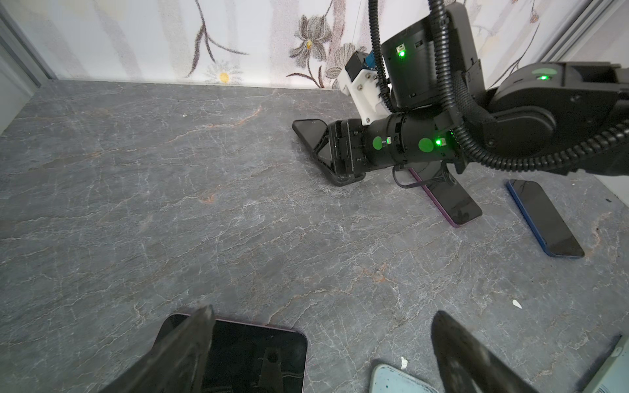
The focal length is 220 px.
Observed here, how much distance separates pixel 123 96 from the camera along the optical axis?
1.296 feet

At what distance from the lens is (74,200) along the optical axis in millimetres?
279

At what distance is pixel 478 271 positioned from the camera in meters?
0.319

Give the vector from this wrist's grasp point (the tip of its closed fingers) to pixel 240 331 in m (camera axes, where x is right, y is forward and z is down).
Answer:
(-0.083, 0.133, 0.082)

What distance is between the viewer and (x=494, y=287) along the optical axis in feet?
1.014

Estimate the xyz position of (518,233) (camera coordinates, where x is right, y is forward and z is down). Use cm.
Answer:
(33.3, 37.2, 6.3)

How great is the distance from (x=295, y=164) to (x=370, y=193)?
13.3cm

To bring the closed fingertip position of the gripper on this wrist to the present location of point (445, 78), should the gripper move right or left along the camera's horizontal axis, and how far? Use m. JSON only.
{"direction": "right", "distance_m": 0.100}

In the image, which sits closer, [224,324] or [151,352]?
[151,352]

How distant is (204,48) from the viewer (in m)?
0.443

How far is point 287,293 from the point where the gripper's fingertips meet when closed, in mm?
181

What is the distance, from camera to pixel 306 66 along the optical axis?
514mm

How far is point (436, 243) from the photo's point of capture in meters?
0.333

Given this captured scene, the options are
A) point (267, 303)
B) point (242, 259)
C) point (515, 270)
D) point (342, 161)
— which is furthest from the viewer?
point (515, 270)

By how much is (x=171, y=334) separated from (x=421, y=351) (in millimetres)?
270

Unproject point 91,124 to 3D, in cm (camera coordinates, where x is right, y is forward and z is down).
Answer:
(-36.7, 34.9, -10.3)

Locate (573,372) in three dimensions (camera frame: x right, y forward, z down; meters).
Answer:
(0.304, 0.265, 0.203)

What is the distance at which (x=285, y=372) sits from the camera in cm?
21.4

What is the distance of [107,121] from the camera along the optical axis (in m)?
0.359

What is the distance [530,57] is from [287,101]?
73.1 cm

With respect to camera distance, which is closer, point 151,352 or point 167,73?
point 151,352

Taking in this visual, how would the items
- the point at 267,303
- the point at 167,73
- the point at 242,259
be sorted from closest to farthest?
the point at 267,303, the point at 242,259, the point at 167,73

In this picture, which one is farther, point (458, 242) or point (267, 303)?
point (458, 242)

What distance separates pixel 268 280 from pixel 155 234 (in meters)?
0.150

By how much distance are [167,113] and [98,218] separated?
20.0 centimetres

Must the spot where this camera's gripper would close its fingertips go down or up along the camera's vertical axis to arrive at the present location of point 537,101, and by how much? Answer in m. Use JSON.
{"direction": "up", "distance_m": 0.109}

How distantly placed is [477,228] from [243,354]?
0.377 meters
